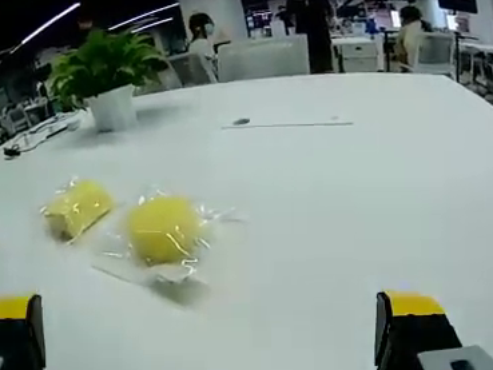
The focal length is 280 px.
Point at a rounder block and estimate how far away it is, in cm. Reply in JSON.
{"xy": [166, 229], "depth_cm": 27.0}
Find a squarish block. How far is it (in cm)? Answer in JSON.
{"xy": [79, 206], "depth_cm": 36.2}
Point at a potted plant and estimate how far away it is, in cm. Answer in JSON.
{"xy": [106, 72], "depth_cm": 76.4}
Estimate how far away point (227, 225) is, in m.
0.317
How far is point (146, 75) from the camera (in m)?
0.855
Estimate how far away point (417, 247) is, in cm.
20.8
